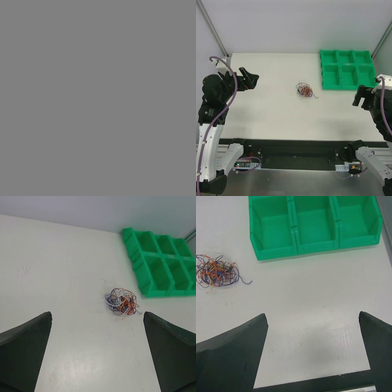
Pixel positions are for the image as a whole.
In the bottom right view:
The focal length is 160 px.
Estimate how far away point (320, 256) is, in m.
0.484
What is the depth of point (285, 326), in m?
0.437
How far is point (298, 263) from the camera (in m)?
0.480
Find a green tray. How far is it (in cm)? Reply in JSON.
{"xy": [314, 224], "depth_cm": 50.9}
